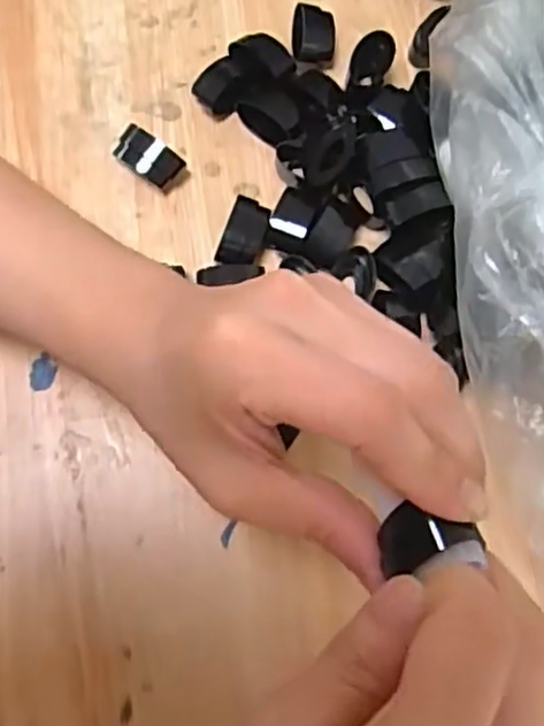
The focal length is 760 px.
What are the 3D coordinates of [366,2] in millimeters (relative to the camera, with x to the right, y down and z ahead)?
(53, -202, 400)

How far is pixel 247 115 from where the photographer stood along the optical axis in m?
0.362

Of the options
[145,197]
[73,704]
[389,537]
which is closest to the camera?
[389,537]

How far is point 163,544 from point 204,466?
4.25 inches

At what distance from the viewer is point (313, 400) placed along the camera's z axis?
0.191 meters

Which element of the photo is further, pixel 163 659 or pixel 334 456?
pixel 163 659

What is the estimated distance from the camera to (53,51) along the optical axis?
1.233ft

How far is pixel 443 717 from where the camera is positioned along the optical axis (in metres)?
0.178

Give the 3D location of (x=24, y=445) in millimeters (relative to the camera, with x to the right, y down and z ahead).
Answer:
(-105, 32, 329)

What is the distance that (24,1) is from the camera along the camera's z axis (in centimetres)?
38.0

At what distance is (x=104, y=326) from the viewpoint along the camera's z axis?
244 millimetres

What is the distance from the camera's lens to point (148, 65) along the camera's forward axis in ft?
1.231

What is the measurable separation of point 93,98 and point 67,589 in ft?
0.747

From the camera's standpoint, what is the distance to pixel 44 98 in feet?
1.206

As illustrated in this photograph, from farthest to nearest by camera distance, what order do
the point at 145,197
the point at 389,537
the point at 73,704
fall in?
the point at 145,197
the point at 73,704
the point at 389,537

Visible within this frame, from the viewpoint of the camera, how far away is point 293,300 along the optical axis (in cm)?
20.3

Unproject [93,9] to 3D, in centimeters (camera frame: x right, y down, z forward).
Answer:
(-9.6, -18.9, 38.0)

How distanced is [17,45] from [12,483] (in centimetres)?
22.0

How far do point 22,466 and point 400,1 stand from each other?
0.313 metres

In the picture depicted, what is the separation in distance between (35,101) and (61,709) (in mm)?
268

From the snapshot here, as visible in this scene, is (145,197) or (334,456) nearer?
(334,456)

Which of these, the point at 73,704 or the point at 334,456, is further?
the point at 73,704

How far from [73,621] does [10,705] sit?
0.113 feet
